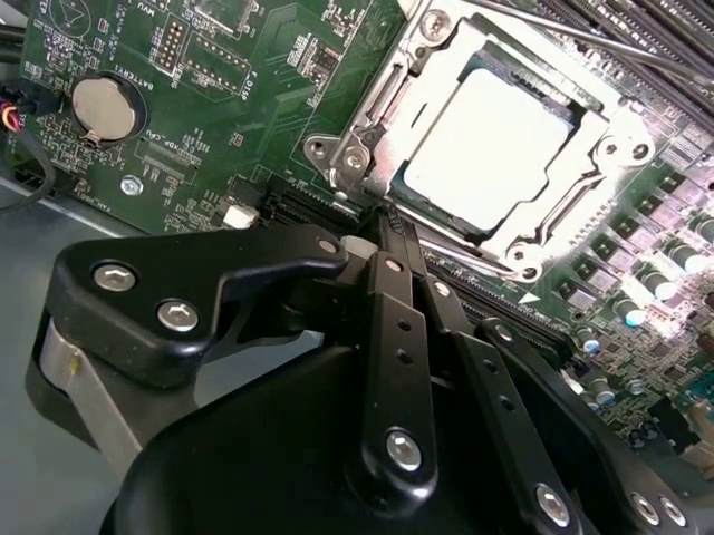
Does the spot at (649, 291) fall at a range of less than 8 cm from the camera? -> No
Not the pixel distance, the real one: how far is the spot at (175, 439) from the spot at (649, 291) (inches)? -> 7.1
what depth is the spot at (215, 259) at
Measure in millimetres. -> 91
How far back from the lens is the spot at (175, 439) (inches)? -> 2.3
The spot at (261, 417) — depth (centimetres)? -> 6.8
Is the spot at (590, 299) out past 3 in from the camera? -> Yes
